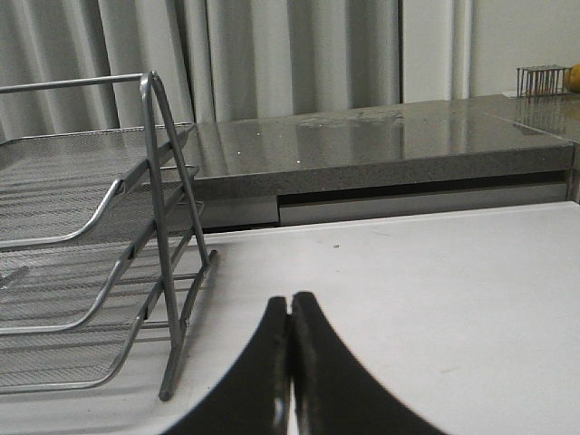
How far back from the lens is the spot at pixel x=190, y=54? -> about 48.7 inches
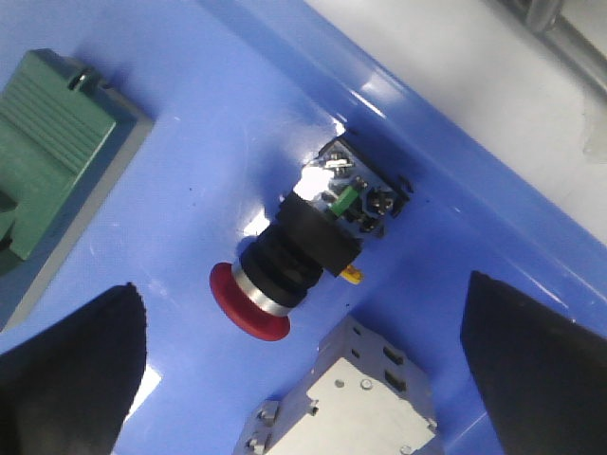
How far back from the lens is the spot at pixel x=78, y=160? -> about 7.0 inches
